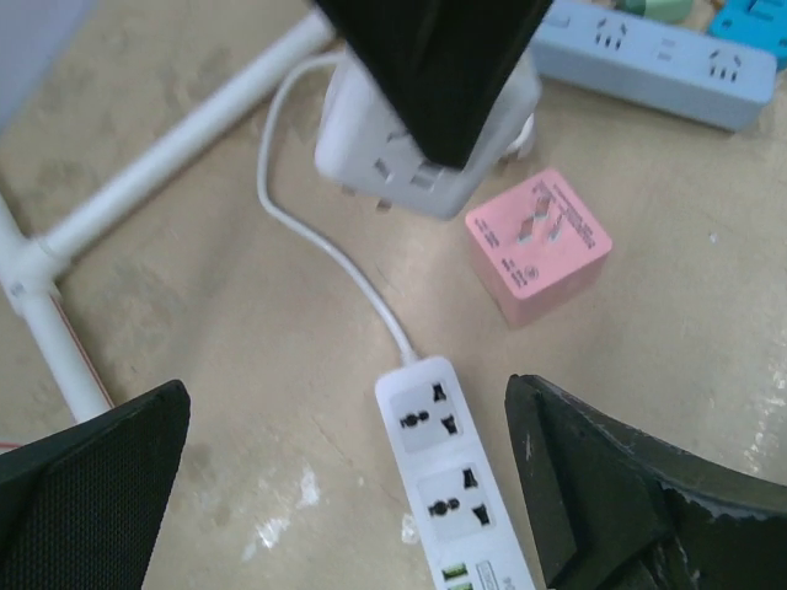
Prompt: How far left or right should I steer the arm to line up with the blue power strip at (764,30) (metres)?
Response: I'd say 0.25 metres to the right.

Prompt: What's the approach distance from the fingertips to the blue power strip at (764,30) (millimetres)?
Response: About 272 millimetres along the axis.

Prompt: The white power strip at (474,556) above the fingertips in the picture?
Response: No.

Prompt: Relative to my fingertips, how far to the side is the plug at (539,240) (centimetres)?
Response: My estimate is 9 centimetres to the right.

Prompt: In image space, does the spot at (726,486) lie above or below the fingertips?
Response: In the photo, the spot at (726,486) is below the fingertips.

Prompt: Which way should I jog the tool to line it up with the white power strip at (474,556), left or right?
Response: I'm going with right.

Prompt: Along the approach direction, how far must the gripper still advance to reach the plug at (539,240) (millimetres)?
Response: The plug at (539,240) is 133 millimetres ahead.

